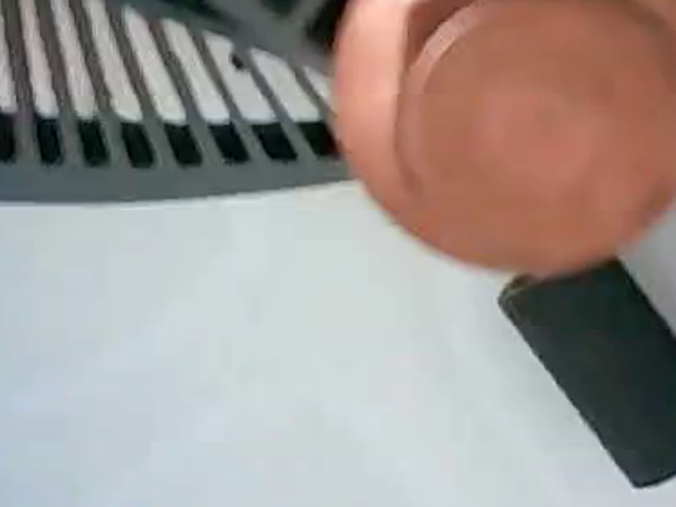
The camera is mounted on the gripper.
### Distance of the spot at (241,248) from the lens?
(1) 24 cm
(2) 17 cm
(1) 24 cm

### How much distance separates the camera from the spot at (48,475)?
(1) 54 cm
(2) 36 cm
(3) 24 cm
(3) 24 cm

### Estimate, in the real 3D scene, the distance from the spot at (461,361) to the spot at (20,419).
(1) 4 cm
(2) 2 cm
(3) 7 cm
(4) 13 cm
(4) 13 cm

### How far does the camera sit from the spot at (461,361)?
(1) 24 cm
(2) 46 cm
(3) 86 cm
(1) 24 cm

### I want to know how far the spot at (450,502) is from the camera.
(1) 52 cm
(2) 5 cm
(3) 11 cm
(4) 24 cm
(4) 24 cm

### Compute the norm of the vector from the spot at (241,248) to the spot at (0,321).
(1) 12 cm
(2) 3 cm
(3) 5 cm
(4) 8 cm
(4) 8 cm

### What is the distance between the camera and the spot at (343,229)?
(1) 24 cm
(2) 7 cm
(3) 13 cm
(1) 24 cm

